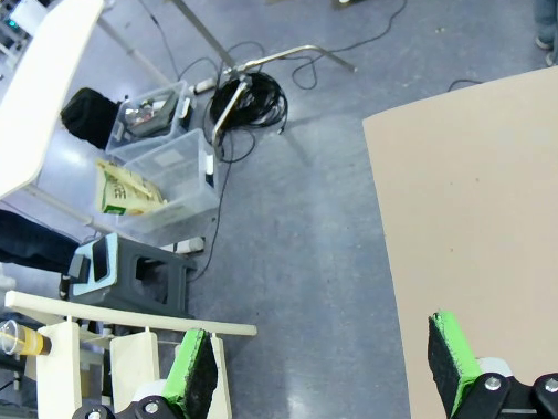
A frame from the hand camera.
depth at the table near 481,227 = 0.4 meters.
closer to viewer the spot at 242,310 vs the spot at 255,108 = The spot at 242,310.
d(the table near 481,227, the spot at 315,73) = 1.6 meters.
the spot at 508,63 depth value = 1.4 meters.
